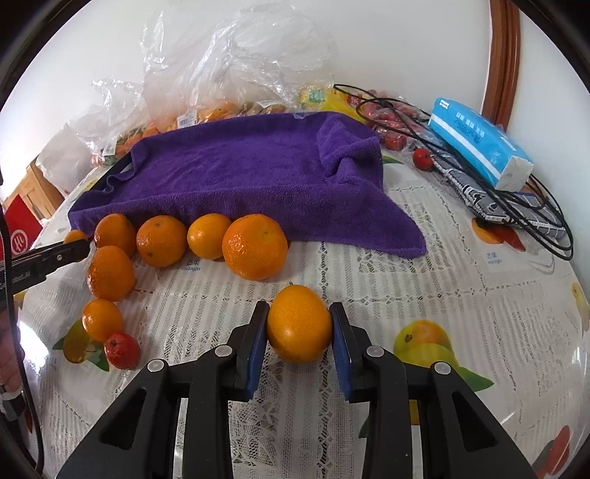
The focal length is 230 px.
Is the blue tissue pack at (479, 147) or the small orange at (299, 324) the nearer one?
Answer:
Pretty sure it's the small orange.
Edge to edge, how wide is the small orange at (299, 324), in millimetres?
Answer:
29 millimetres, roughly.
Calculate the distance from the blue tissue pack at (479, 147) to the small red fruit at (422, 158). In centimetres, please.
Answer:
That's roughly 8.4 centimetres.
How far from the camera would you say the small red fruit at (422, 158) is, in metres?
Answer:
0.230 metres or so.
